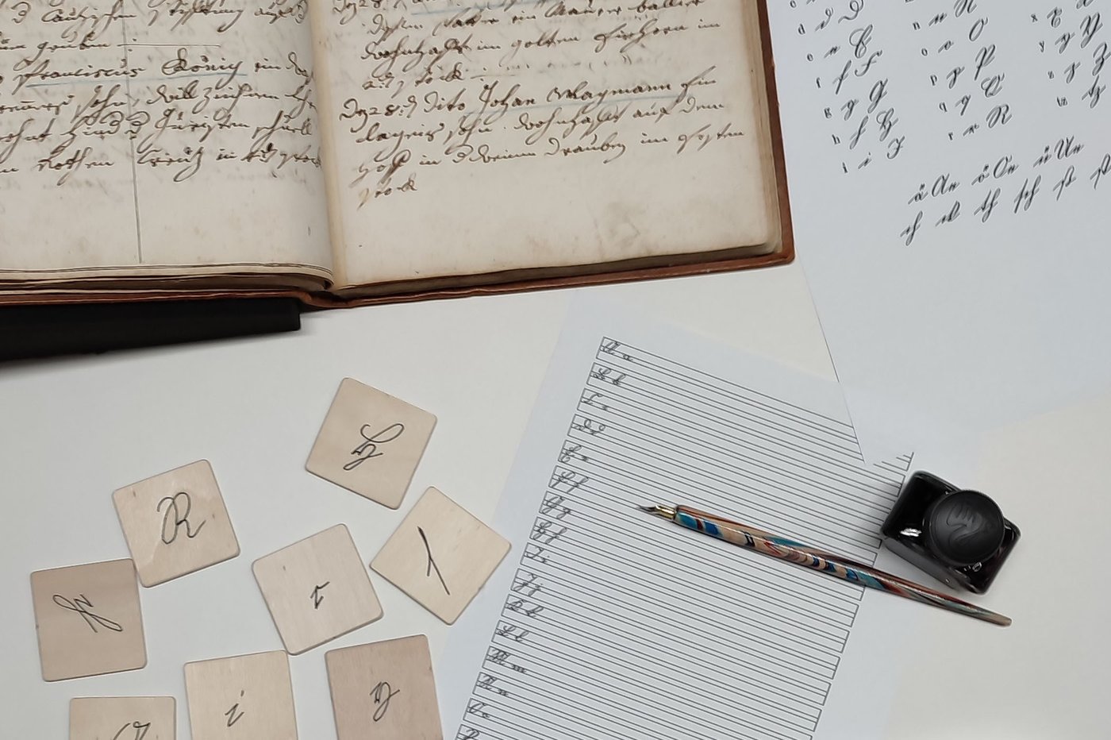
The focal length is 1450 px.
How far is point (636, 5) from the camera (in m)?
0.72
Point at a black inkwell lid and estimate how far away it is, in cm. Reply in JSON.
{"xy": [963, 528], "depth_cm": 67.8}
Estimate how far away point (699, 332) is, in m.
0.72
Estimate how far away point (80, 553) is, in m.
0.70
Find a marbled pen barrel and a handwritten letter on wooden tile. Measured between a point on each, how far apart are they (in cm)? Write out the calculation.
Marbled pen barrel: at (824, 564), depth ~ 70.7 cm
Handwritten letter on wooden tile: at (440, 556), depth ~ 70.7 cm
Offset across the image ~ 18.8 cm
Depth offset = 70.7 - 70.7 = 0.0 cm
Total distance = sqrt(offset across the image**2 + depth offset**2) = sqrt(18.8**2 + 0.0**2) = 18.8 cm
